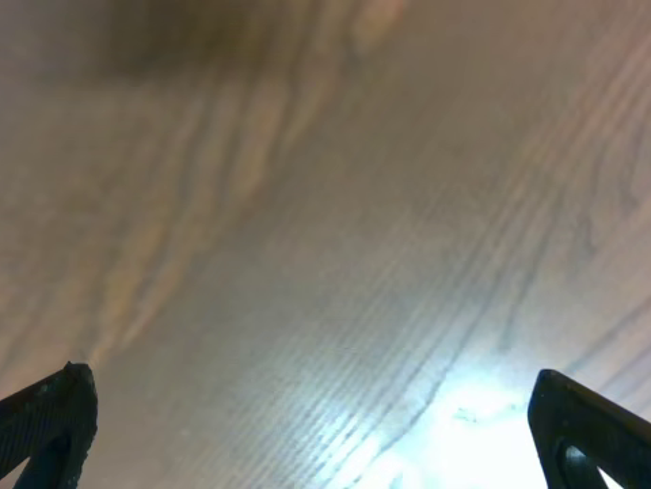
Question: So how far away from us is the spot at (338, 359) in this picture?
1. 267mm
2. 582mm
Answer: 1

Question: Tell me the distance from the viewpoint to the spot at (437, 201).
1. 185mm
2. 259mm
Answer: 2

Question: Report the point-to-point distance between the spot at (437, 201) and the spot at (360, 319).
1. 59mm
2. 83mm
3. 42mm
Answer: 2

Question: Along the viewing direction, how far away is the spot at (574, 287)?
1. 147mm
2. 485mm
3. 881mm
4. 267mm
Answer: 4

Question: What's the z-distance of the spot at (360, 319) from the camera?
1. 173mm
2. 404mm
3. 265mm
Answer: 3

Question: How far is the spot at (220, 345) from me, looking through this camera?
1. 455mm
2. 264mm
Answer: 2

